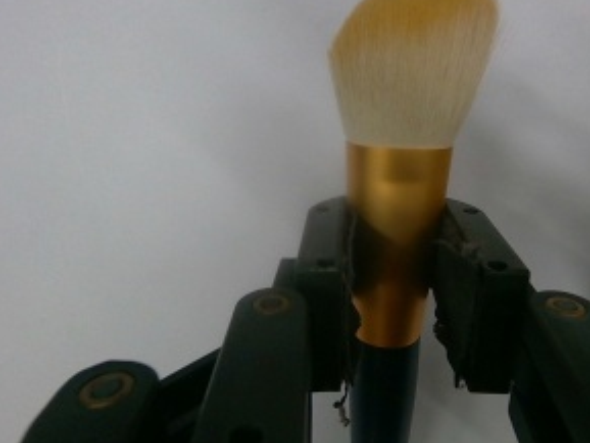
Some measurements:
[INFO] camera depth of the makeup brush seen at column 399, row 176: 8.5 centimetres
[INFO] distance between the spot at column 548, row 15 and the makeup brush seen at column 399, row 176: 11.3 centimetres
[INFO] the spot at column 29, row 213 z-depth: 16.2 centimetres
